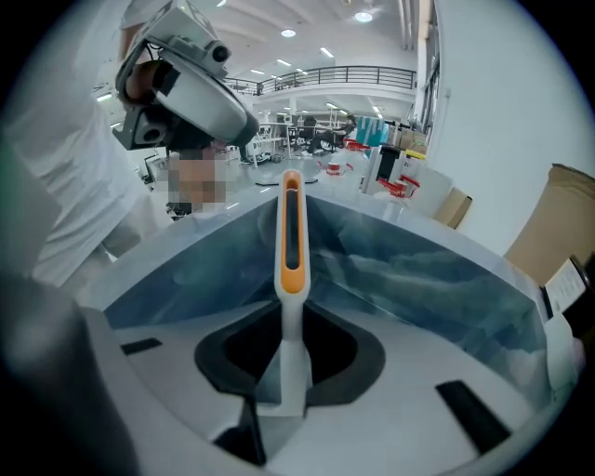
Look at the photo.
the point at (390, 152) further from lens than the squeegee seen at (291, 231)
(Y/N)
Y
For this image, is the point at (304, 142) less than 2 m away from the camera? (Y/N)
N
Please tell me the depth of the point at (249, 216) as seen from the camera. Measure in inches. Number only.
4.9
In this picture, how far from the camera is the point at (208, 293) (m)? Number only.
0.114
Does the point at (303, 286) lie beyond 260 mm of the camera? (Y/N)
N
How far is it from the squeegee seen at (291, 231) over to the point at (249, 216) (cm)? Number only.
4.1
